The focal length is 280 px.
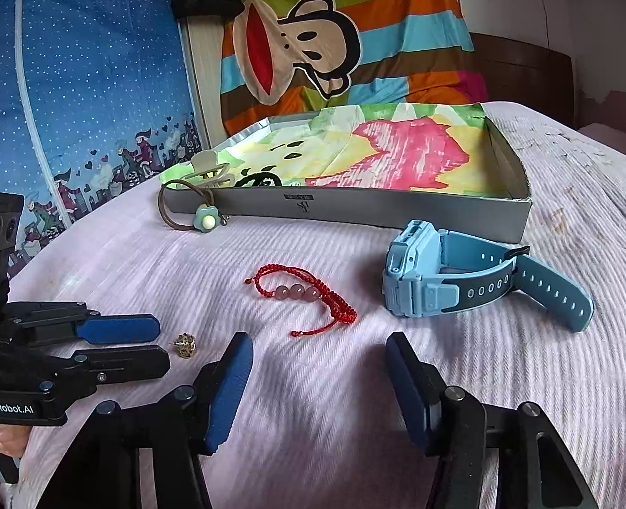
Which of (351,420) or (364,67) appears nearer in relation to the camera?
(351,420)

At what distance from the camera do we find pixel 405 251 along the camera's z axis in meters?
0.128

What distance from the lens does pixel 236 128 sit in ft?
4.369

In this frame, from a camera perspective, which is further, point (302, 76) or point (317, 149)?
point (302, 76)

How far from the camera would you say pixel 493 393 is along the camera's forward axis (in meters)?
0.081

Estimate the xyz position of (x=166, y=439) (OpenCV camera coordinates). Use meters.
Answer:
(-0.038, 0.047, 0.054)

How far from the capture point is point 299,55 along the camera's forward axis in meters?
1.161

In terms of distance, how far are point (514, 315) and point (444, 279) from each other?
1.61 inches

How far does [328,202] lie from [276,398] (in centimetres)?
13.5

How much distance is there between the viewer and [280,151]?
0.369 metres

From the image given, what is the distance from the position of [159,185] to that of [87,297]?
20.1 centimetres

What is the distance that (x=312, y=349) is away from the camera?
12.5 centimetres

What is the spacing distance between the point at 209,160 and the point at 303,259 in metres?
0.187

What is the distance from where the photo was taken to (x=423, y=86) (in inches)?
40.96

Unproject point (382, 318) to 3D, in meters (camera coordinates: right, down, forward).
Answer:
(0.034, 0.031, 0.133)

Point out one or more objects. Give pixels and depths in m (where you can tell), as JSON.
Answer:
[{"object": "red bracelet", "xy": [304, 294]}, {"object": "box", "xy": [360, 214], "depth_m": 0.194}]

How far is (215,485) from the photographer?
3.23 inches

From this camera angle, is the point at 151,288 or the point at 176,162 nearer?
the point at 151,288
